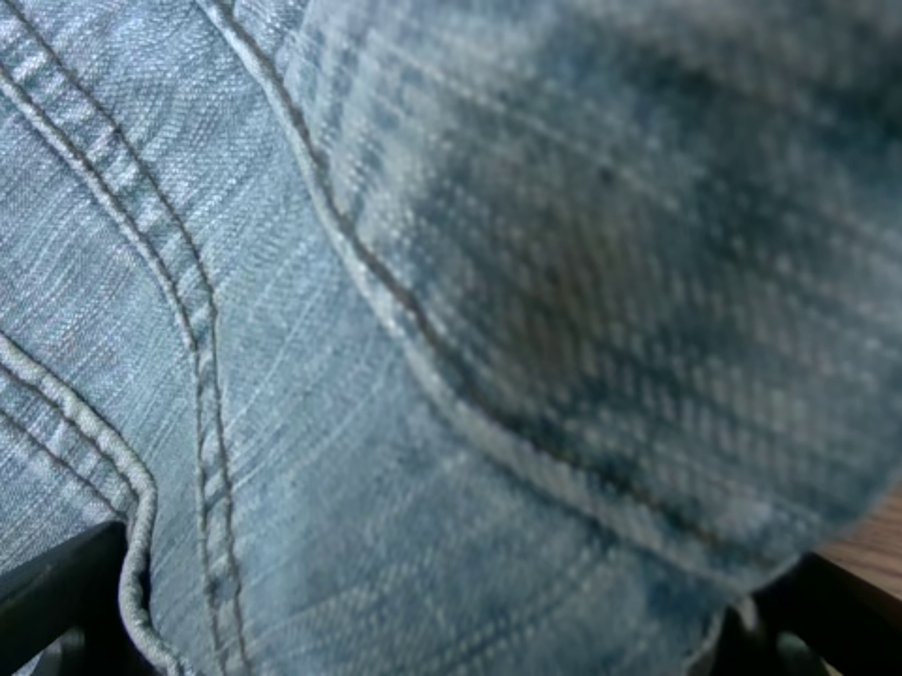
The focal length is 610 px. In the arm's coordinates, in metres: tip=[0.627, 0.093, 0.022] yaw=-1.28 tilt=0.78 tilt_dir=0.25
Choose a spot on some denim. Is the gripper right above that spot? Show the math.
Denim: at (408, 252)
Spot straight below the gripper: (424, 551)
Error right in the image ≈ -0.005 m
Error up in the image ≈ 0.066 m
Image right, in the arm's axes = (cos(yaw), sin(yaw)) = (cos(-1.28), sin(-1.28)) = (0.287, -0.958)
Image up, in the arm's axes = (-sin(yaw), cos(yaw)) = (0.958, 0.287)
Move = error right × image right + error up × image up = -0.005 × (0.287, -0.958) + 0.066 × (0.958, 0.287) = (0.062, 0.024) m
Target = tip + move = (0.627, 0.093) + (0.062, 0.024) = (0.689, 0.117) m
Length of the move = √(0.062² + 0.024²) = 0.066 m
Lined up (within 0.02 m)? 0.066 ≥ 0.02, so no
